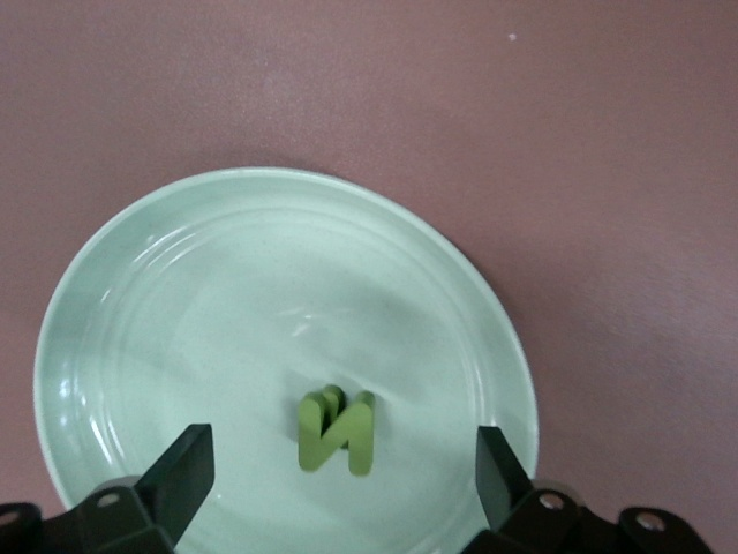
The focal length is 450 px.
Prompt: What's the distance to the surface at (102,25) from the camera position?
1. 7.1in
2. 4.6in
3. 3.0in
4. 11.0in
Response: 1

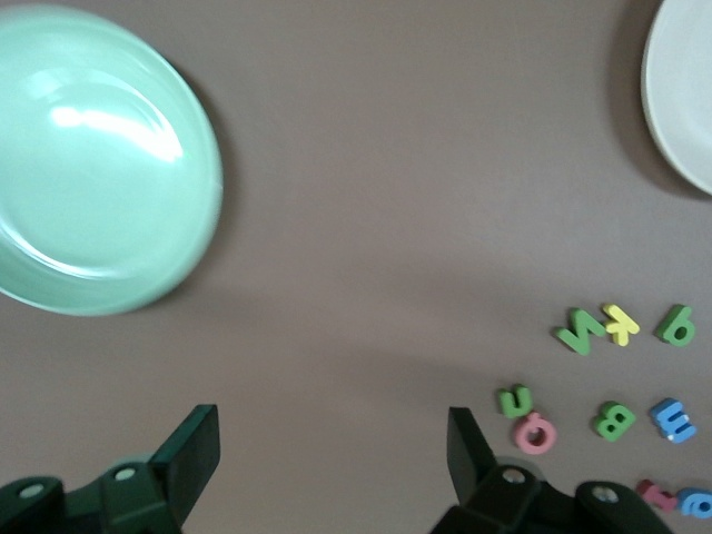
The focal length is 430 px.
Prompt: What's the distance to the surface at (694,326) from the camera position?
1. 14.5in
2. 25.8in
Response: 1

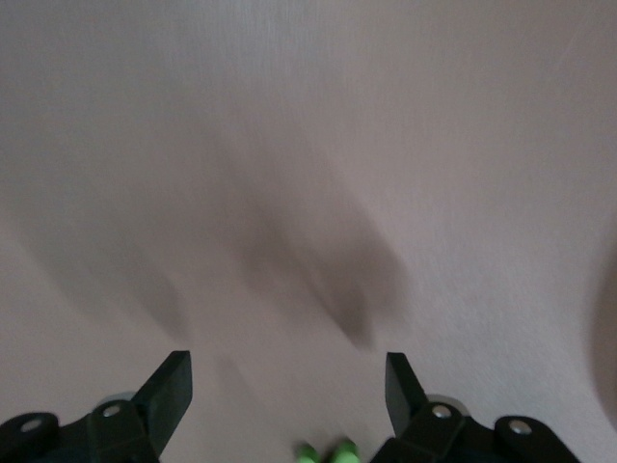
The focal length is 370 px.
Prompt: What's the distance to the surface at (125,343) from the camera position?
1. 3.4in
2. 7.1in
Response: 2

